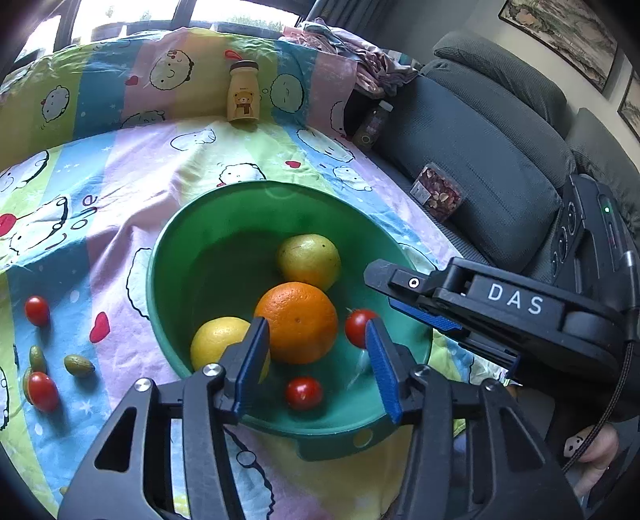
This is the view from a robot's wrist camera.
estimated depth of the spot at x=405, y=453:
16 centimeters
deeper object, the spot at x=391, y=79 vs the spot at x=294, y=178:
the spot at x=391, y=79
measured depth of the spot at x=405, y=142:
60 centimeters
nearest to cam (the spot at x=394, y=394|the spot at x=129, y=218):
the spot at x=394, y=394
Distance (the spot at x=405, y=453, the spot at x=405, y=142):
69 centimeters
